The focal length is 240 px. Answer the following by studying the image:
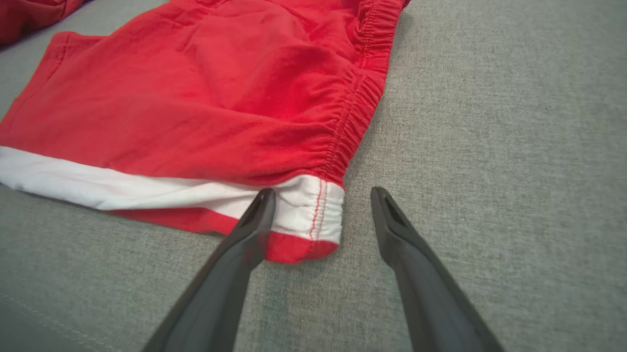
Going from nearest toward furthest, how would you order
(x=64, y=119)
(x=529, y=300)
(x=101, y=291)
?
(x=529, y=300)
(x=101, y=291)
(x=64, y=119)

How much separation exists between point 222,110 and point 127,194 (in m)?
0.069

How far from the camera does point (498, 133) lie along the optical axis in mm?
115

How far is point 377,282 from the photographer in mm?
95

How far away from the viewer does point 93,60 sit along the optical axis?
0.182 meters

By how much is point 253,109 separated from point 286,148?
34 mm

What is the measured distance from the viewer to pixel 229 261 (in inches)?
2.82

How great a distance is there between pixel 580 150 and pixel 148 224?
213mm

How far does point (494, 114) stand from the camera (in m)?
0.120

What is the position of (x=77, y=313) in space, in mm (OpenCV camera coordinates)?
(-113, 67, 110)

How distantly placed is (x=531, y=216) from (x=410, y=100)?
0.251 feet

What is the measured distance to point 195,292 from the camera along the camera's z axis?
6.2 centimetres

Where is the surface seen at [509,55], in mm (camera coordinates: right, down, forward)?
(117, -71, 140)

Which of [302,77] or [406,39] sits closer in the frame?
[302,77]

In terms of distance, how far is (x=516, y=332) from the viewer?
0.080 meters

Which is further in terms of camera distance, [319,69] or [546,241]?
[319,69]

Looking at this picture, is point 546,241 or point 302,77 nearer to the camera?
point 546,241

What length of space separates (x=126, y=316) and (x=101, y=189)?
70 millimetres

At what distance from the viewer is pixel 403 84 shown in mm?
137

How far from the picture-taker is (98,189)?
132mm

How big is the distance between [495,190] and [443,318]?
7.1 centimetres

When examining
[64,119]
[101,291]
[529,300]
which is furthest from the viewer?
[64,119]

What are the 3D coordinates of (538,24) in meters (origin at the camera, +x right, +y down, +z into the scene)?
(0.152, -0.101, 0.154)
